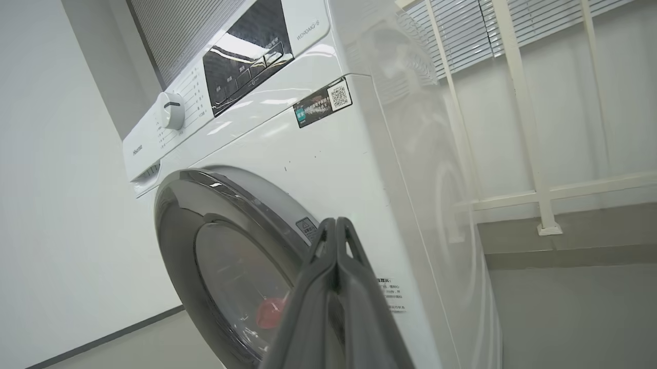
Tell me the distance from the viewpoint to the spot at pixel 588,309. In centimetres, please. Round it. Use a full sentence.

The z-distance from the camera to the spot at pixel 588,309 is 64 centimeters.

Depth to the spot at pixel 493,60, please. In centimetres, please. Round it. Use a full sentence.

In camera coordinates, the spot at pixel 493,60 has a depth of 85 centimeters.

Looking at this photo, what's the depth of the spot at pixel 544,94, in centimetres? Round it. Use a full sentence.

In camera coordinates, the spot at pixel 544,94 has a depth of 81 centimeters.

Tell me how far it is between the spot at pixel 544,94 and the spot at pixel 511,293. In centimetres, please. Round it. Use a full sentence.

The spot at pixel 544,94 and the spot at pixel 511,293 sit about 66 centimeters from each other.

